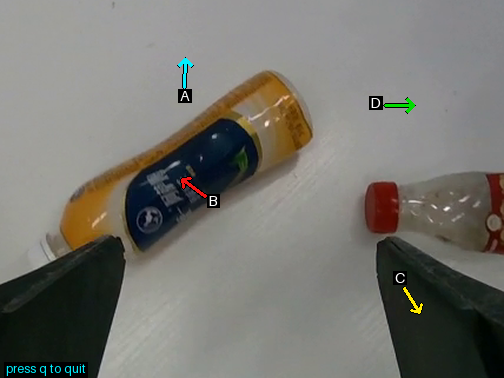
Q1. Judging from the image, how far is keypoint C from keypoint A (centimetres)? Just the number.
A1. 33.6

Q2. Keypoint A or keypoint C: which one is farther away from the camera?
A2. keypoint A

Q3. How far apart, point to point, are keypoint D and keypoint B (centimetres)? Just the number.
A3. 21.8

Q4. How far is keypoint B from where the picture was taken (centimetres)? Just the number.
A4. 31.3

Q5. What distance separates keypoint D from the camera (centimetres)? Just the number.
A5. 40.0

